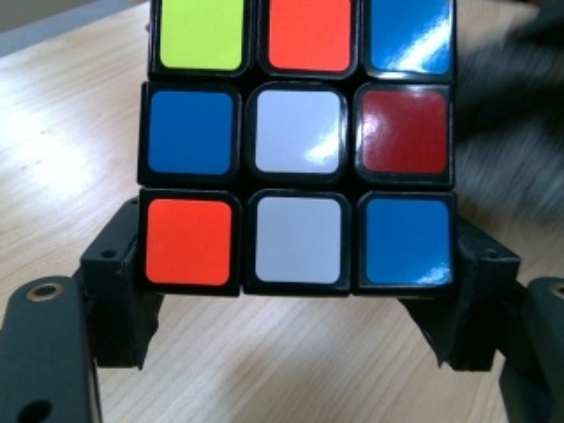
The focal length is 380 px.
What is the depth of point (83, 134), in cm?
28.6
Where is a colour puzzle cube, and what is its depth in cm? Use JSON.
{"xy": [298, 198], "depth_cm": 7.5}
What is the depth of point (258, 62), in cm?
7.8
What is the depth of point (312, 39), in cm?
7.8
